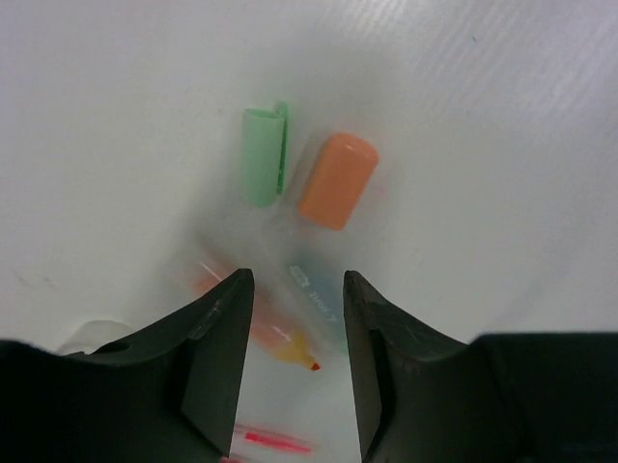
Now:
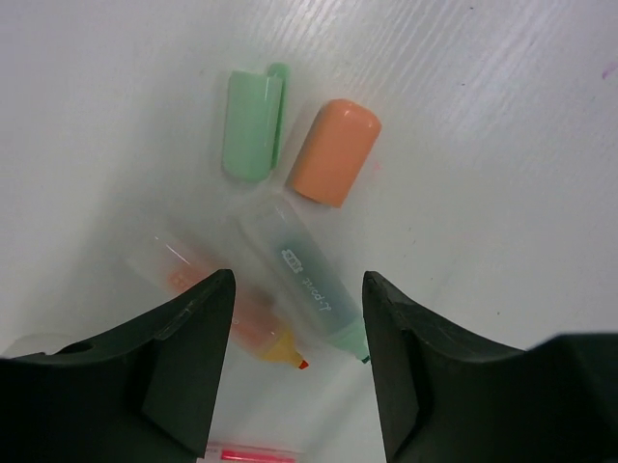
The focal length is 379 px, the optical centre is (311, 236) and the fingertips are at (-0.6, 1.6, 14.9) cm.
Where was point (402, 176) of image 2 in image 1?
[406, 199]
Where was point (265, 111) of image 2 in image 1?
[269, 145]
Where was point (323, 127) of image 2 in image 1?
[323, 159]
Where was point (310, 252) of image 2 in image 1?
[316, 269]
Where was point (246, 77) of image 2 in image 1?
[254, 116]
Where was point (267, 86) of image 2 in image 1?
[271, 123]
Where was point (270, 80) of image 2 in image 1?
[274, 118]
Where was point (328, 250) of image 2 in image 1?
[335, 266]
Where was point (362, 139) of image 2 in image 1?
[360, 169]
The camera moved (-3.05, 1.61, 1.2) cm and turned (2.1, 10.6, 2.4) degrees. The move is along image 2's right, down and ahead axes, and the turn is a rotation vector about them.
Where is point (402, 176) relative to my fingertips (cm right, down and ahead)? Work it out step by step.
Match in image 1: (406, 199)
Lens distortion: small
Without the rotation = (406, 199) rotated by (-2.1, -10.6, -2.4) degrees = (333, 211)
Shift in x = 333 - 402 = -69 px
Pixels from centre = 333 - 311 = 22 px
Depth = (focal length · move right - pixels from centre · move ahead) / shift = (379 · (-3.05) - 22 · 1.2) / (-69) = (-1155.95 - 26.4) / (-69) = -1182.35 / (-69) = 17.1 cm
Right of the camera = (x - centre x) · depth / focal length = (402 - 311) · 17.1 / 379 = 4.1 cm
Down from the camera = (y - centre y) · depth / focal length = (176 - 236) · 17.1 / 379 = -2.7 cm
From the fingertips = (right, down, depth) - fingertips = (4.1, -2.7, 17.1) - (-0.6, 1.6, 14.9) = (4.7, -4.3, 2.2) cm
Between the fingers? no
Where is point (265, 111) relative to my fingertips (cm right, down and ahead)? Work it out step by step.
Match in image 1: (269, 145)
Lens distortion: small
Without the rotation = (269, 145) rotated by (-2.1, -10.6, -2.4) degrees = (193, 160)
Shift in x = 193 - 265 = -72 px
Pixels from centre = 193 - 311 = -118 px
Depth = (focal length · move right - pixels from centre · move ahead) / shift = (379 · (-3.05) - (-118) · 1.2) / (-72) = (-1155.95 - (-141.6)) / (-72) = -1014.35 / (-72) = 14.1 cm
Right of the camera = (x - centre x) · depth / focal length = (265 - 311) · 14.1 / 379 = -1.7 cm
Down from the camera = (y - centre y) · depth / focal length = (111 - 236) · 14.1 / 379 = -4.7 cm
From the fingertips = (right, down, depth) - fingertips = (-1.7, -4.7, 14.1) - (-0.6, 1.6, 14.9) = (-1.1, -6.3, -0.8) cm
Between the fingers? no
